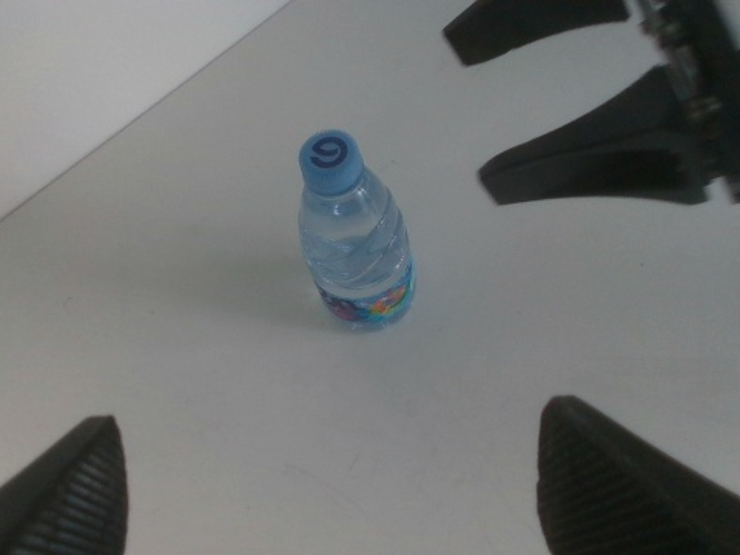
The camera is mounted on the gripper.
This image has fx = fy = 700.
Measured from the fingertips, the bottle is 10 inches away.
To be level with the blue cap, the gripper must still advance 10 inches.
